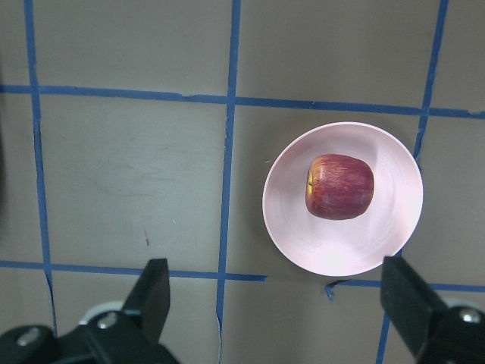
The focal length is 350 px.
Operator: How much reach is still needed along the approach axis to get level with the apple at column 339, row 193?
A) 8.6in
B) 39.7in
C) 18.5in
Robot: A
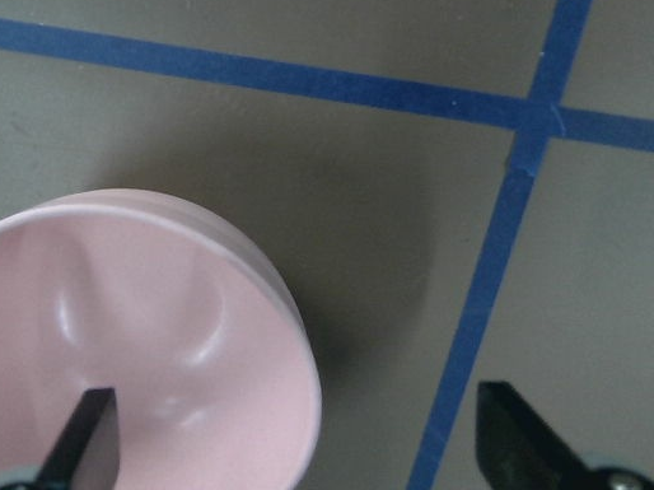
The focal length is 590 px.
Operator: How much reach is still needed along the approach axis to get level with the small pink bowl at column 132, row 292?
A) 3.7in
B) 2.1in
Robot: B
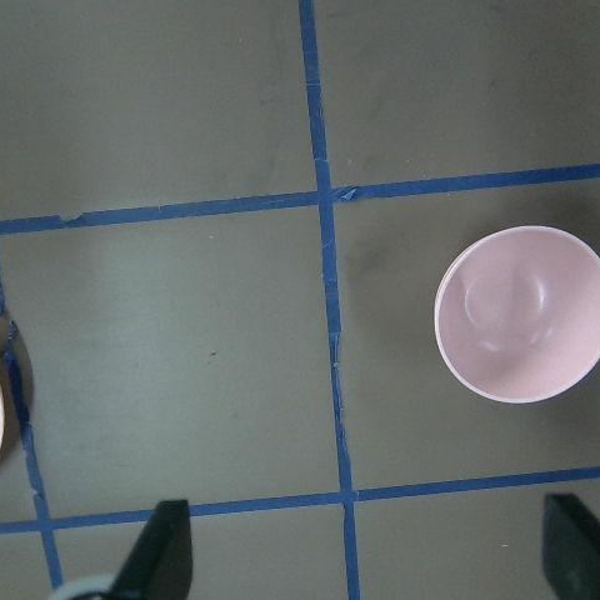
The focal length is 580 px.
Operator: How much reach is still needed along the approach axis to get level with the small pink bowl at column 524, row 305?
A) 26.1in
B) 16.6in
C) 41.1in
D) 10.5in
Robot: D
